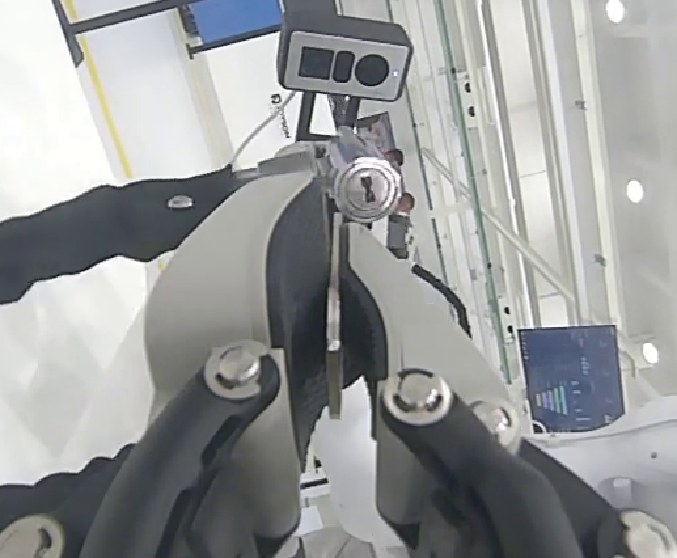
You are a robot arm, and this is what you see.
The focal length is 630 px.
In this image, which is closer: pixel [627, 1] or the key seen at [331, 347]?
The key seen at [331, 347] is the nearer one.
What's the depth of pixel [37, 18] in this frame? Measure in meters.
Estimated at 0.573m.
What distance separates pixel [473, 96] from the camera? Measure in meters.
Looks like 5.787m.
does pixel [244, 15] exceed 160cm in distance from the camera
yes
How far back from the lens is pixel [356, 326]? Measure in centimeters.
It's about 11.5cm away.
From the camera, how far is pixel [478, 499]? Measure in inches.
Depth: 3.1in.
